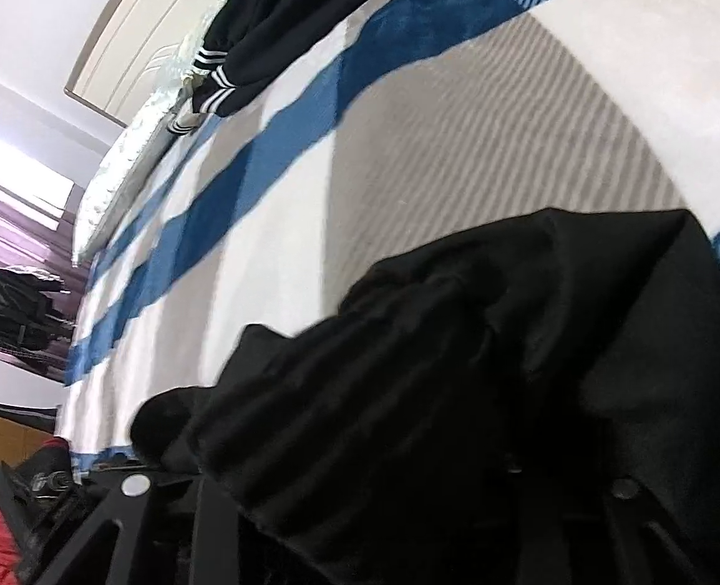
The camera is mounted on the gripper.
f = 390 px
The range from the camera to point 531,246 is 95 mm.
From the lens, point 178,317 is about 350 mm away.
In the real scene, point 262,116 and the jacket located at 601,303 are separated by 426 mm, point to point.
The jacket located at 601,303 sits 83 mm from the camera.
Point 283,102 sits 371 mm from the camera.
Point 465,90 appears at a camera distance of 175 mm.
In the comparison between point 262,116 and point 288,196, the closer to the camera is point 288,196.
